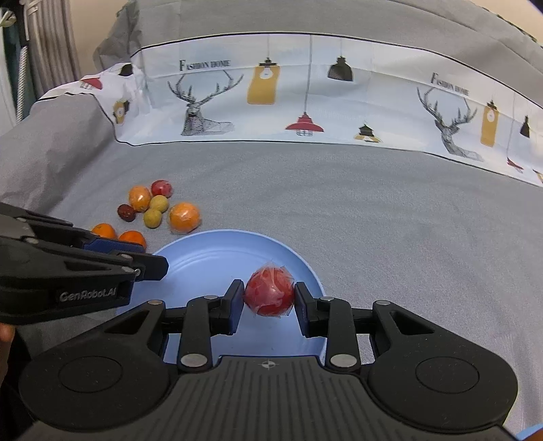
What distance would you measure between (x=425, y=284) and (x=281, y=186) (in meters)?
0.24

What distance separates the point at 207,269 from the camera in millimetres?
268

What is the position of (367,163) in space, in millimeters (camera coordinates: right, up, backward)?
(171, 115, -419)

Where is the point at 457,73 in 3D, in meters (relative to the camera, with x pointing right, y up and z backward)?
(0.464, 0.384, -0.408)

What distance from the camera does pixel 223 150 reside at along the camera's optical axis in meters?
0.46

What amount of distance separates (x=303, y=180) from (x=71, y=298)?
1.154ft

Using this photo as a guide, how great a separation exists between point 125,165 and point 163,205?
197mm

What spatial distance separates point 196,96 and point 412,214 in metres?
0.54

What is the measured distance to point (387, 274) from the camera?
0.27 m

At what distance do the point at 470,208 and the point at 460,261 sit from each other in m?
0.14

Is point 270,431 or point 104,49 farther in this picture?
point 104,49

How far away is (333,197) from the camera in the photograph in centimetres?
35.7

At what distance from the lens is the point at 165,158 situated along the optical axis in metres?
0.45

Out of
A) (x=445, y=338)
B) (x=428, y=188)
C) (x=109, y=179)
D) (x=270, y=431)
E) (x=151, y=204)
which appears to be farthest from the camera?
(x=109, y=179)

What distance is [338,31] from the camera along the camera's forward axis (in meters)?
0.43

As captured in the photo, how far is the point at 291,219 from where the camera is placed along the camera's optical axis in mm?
328

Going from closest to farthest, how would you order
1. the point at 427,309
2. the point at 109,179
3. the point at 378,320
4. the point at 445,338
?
the point at 445,338 → the point at 378,320 → the point at 427,309 → the point at 109,179

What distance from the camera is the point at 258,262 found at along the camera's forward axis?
0.27m

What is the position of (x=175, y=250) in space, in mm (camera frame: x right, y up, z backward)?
(-104, -25, -266)

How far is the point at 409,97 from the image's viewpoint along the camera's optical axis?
0.47 metres

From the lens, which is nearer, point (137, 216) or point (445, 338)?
point (445, 338)

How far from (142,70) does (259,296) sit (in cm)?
68.4
